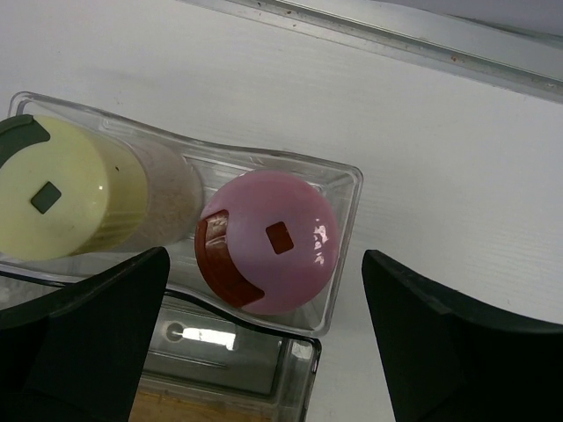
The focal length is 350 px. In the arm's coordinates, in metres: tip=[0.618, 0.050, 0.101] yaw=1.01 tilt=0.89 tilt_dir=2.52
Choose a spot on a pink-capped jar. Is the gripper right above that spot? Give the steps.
Pink-capped jar: at (268, 241)
Where the gripper would land: (265, 255)
Offset right in the picture: about 0.000 m
Offset up in the picture: about 0.009 m
Picture right, in the arm's axes = (cos(yaw), sin(yaw)) = (cos(1.01), sin(1.01)) = (0.532, 0.847)
Picture up, in the arm's axes = (-sin(yaw), cos(yaw)) = (-0.847, 0.532)
Move = offset right * picture right + offset up * picture up = 0.000 * (0.532, 0.847) + 0.009 * (-0.847, 0.532) = (-0.008, 0.005) m
New position = tip + move = (0.618, 0.050) + (-0.008, 0.005) = (0.610, 0.055) m
Distance to move = sqrt((-0.008)^2 + 0.005^2) = 0.009 m
Lined up (within 0.02 m)? 0.009 < 0.02, so yes
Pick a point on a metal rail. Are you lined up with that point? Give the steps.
Metal rail: at (396, 34)
Where the gripper would land: (265, 255)
Offset right in the picture: about 0.089 m
Offset up in the picture: about 0.140 m
Picture right, in the arm's axes = (cos(yaw), sin(yaw)) = (cos(1.01), sin(1.01)) = (0.532, 0.847)
Picture up, in the arm's axes = (-sin(yaw), cos(yaw)) = (-0.847, 0.532)
Move = offset right * picture right + offset up * picture up = 0.089 * (0.532, 0.847) + 0.140 * (-0.847, 0.532) = (-0.071, 0.150) m
New position = tip + move = (0.618, 0.050) + (-0.071, 0.150) = (0.547, 0.200) m
Distance to move = sqrt((-0.071)^2 + 0.150^2) = 0.166 m
Lined up (within 0.02 m)? 0.166 >= 0.02, so no
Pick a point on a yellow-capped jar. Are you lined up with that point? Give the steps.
Yellow-capped jar: at (53, 198)
Where the gripper would land: (265, 255)
Offset right in the picture: about -0.069 m
Offset up in the picture: about 0.023 m
Picture right, in the arm's axes = (cos(yaw), sin(yaw)) = (cos(1.01), sin(1.01)) = (0.532, 0.847)
Picture up, in the arm's axes = (-sin(yaw), cos(yaw)) = (-0.847, 0.532)
Move = offset right * picture right + offset up * picture up = -0.069 * (0.532, 0.847) + 0.023 * (-0.847, 0.532) = (-0.056, -0.046) m
New position = tip + move = (0.618, 0.050) + (-0.056, -0.046) = (0.562, 0.004) m
Distance to move = sqrt((-0.056)^2 + (-0.046)^2) = 0.072 m
Lined up (within 0.02 m)? 0.072 >= 0.02, so no
